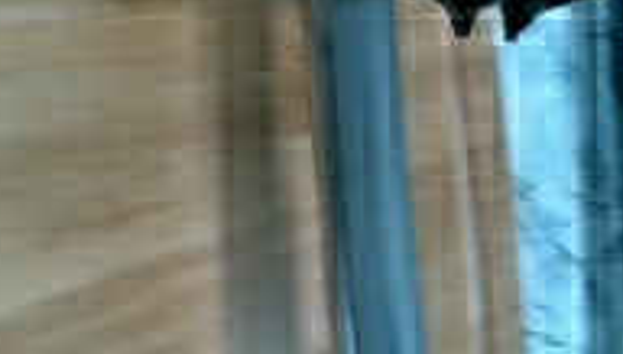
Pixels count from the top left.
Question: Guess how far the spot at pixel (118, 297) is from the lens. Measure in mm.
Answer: ~170 mm

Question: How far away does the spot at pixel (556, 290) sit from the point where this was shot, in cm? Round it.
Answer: ~31 cm

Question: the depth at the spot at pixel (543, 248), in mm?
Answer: ~309 mm

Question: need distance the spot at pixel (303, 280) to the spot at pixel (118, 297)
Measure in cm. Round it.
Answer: ~4 cm

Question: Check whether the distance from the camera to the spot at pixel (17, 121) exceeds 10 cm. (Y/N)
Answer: Y

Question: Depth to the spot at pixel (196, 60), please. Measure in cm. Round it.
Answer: ~19 cm

